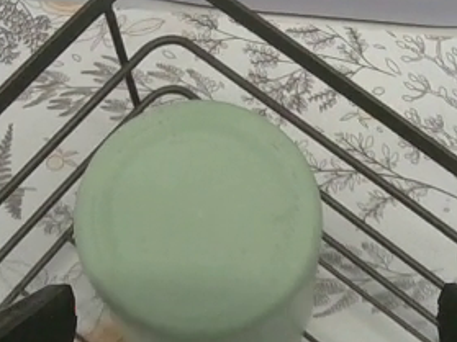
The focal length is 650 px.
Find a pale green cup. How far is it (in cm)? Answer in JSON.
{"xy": [200, 207], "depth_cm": 15.8}
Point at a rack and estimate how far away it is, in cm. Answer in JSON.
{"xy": [393, 301], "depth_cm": 31.0}
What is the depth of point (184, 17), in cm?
34.2
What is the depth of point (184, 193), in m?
0.158
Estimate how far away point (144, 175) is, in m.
0.159
